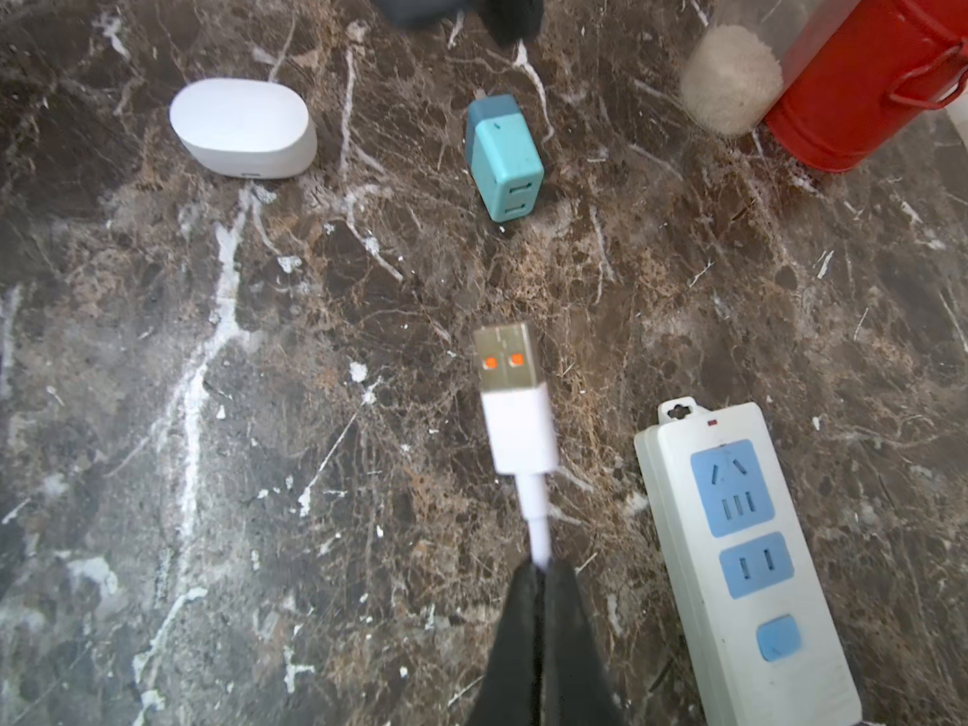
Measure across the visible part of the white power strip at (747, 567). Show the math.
Physical size ≈ 6.3 cm
Edge pixels: (672, 588), (808, 551)
Size in pixels = √((808 − 672)² + (588 − 551)²) = 141 px
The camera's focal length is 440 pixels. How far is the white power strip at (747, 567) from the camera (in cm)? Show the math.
Depth = focal length × physical size ÷ size in pixels = 440 × 6.3 ÷ 141 = 19.7 cm
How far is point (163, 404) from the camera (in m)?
0.188
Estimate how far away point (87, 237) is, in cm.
20.2
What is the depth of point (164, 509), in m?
0.177
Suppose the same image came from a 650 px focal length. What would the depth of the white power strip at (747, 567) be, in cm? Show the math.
Depth = focal length × physical size ÷ size in pixels = 650 × 6.3 ÷ 141 = 29.0 cm
